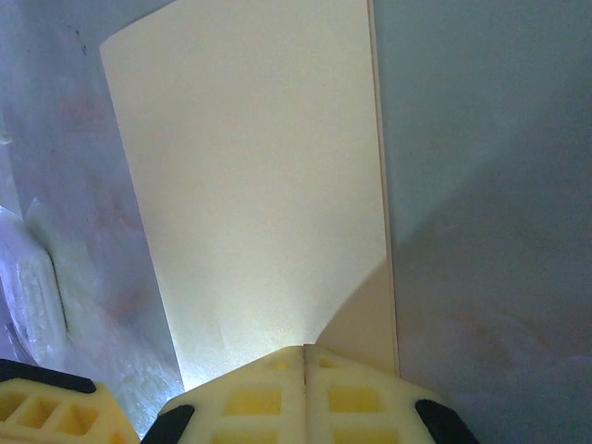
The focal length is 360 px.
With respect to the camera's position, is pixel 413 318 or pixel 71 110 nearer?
pixel 413 318

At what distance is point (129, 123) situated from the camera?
0.125m

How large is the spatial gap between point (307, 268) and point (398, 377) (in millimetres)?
31

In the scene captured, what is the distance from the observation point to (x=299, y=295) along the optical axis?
9.1cm

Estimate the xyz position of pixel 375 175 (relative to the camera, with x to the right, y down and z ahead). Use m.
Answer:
(0.014, -0.009, 0.068)

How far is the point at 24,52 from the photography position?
176 millimetres

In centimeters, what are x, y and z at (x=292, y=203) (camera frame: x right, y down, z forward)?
(-0.1, -0.4, 8.4)

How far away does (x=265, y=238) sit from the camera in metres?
0.093

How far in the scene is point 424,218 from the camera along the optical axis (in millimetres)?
64

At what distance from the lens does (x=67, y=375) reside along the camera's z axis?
0.128 m

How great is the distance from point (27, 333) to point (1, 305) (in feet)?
1.359

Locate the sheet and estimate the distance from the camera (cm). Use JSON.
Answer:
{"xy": [260, 166], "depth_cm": 8.7}

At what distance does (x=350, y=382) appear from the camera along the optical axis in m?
0.071

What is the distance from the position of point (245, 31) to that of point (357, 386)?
0.257 feet

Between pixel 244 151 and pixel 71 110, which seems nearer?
pixel 244 151

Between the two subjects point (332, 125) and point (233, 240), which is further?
point (233, 240)

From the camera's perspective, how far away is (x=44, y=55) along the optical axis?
160 millimetres

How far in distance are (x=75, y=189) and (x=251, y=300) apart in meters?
0.132
